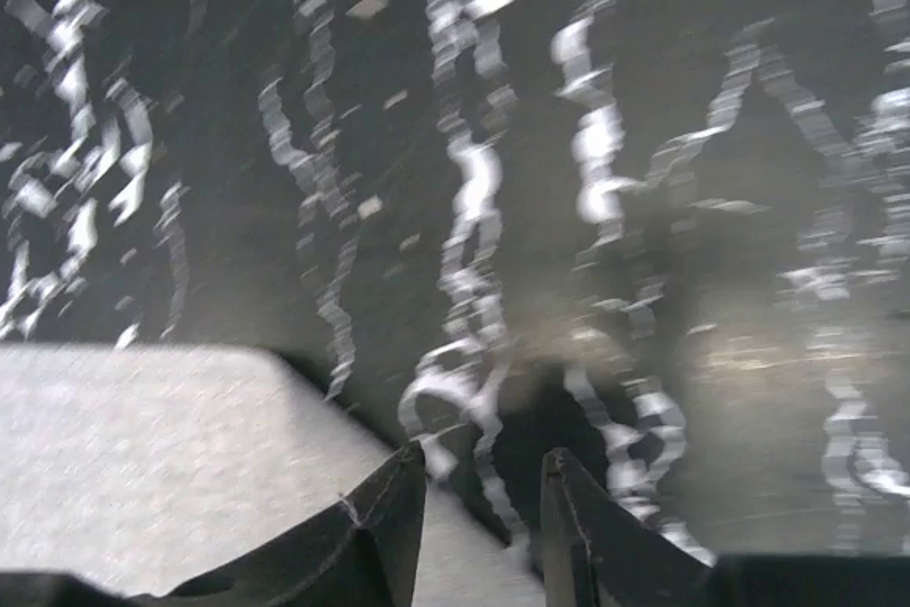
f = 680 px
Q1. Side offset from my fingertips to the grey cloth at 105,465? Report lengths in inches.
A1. left by 4.7

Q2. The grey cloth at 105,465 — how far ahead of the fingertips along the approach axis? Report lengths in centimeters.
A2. 3.4

